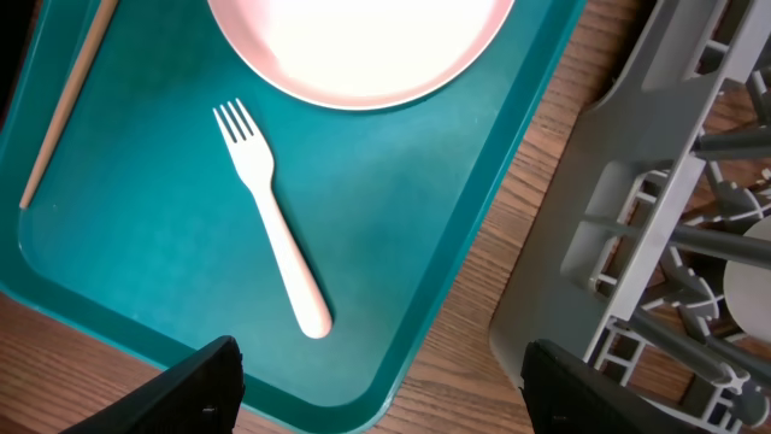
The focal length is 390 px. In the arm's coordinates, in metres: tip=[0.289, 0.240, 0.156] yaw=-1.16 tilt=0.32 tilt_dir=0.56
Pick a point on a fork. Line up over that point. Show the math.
Fork: pixel (249, 154)
Going straight down, the gripper lands at: (395, 242)
Gap right in the image ≈ -0.093 m
Gap up in the image ≈ 0.056 m
Image right, in the arm's axes = (cos(yaw), sin(yaw)) = (cos(-1.16), sin(-1.16)) = (0.399, -0.917)
Image up, in the arm's axes = (-sin(yaw), cos(yaw)) = (0.917, 0.399)
Move = gap right × image right + gap up × image up = -0.093 × (0.399, -0.917) + 0.056 × (0.917, 0.399) = (0.014, 0.108) m
Goal = tip + move = (0.289, 0.240) + (0.014, 0.108) = (0.303, 0.348) m
Length of the move = √(0.014² + 0.108²) = 0.109 m
Lined up before the move (within 0.02 m)? 0.109 ≥ 0.02, so no
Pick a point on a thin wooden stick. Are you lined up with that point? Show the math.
Thin wooden stick: pixel (100, 23)
Going straight down, the gripper lands at: (395, 242)
Gap right in the image ≈ -0.193 m
Gap up in the image ≈ 0.141 m
Image right, in the arm's axes = (cos(yaw), sin(yaw)) = (cos(-1.16), sin(-1.16)) = (0.399, -0.917)
Image up, in the arm's axes = (-sin(yaw), cos(yaw)) = (0.917, 0.399)
Move = gap right × image right + gap up × image up = -0.193 × (0.399, -0.917) + 0.141 × (0.917, 0.399) = (0.052, 0.233) m
Goal = tip + move = (0.289, 0.240) + (0.052, 0.233) = (0.341, 0.473) m
Length of the move = √(0.052² + 0.233²) = 0.239 m
Lined up (within 0.02 m)? 0.239 ≥ 0.02, so no
